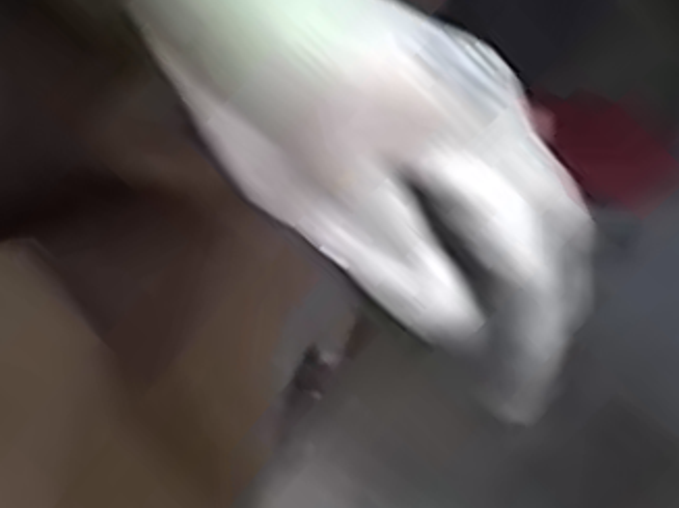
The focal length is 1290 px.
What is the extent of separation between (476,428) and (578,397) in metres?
0.08

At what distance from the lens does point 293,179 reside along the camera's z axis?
1.051 feet

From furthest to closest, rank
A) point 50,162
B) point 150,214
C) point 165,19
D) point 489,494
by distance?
1. point 489,494
2. point 150,214
3. point 50,162
4. point 165,19

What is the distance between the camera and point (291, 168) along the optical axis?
0.32 meters

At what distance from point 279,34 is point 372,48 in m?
0.02

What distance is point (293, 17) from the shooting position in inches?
12.52

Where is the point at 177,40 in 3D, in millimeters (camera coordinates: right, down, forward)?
(-41, -54, 321)

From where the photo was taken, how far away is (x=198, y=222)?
518mm

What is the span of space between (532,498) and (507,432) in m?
0.05

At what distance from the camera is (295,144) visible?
319mm

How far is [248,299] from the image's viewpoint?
574mm

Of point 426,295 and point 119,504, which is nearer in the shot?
point 426,295

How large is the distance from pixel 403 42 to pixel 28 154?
0.15 m

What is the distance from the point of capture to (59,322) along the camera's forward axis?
16.39 inches

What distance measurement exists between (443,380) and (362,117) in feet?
2.30

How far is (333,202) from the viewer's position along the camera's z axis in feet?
1.05

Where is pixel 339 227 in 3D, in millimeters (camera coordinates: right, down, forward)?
(0, -7, 325)

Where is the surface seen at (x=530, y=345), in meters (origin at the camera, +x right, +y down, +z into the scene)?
(0.051, 0.024, 0.344)

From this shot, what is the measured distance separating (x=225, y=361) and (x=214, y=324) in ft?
0.10

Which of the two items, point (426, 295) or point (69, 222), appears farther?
point (69, 222)

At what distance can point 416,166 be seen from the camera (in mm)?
325

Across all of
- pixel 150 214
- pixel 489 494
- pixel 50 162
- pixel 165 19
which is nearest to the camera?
pixel 165 19

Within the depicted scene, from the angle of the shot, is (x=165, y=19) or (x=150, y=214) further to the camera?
(x=150, y=214)
